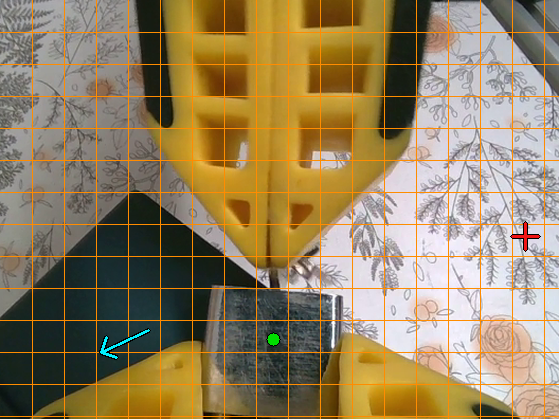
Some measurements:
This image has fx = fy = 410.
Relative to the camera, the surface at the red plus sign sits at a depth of 9.4in.
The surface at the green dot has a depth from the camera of 3.3in.
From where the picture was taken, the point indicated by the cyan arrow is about 3.8in away.
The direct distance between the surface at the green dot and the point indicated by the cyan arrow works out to 1.7in.
